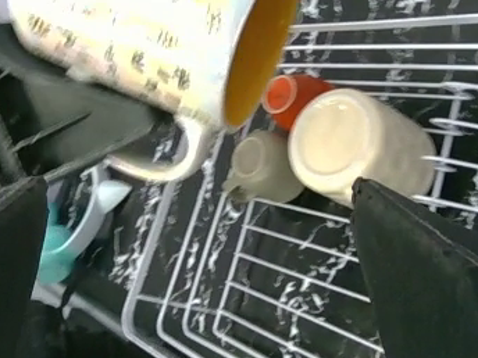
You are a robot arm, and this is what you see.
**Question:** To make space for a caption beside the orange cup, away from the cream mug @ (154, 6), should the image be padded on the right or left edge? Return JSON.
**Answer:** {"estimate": "right"}

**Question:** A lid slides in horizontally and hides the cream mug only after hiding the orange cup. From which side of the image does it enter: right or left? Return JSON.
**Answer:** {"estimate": "right"}

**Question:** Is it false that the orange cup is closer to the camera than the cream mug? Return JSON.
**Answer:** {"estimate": "yes"}

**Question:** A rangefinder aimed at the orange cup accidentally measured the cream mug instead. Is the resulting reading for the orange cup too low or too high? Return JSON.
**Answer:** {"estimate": "too low"}

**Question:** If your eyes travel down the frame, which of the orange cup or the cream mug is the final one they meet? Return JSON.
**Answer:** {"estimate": "the orange cup"}

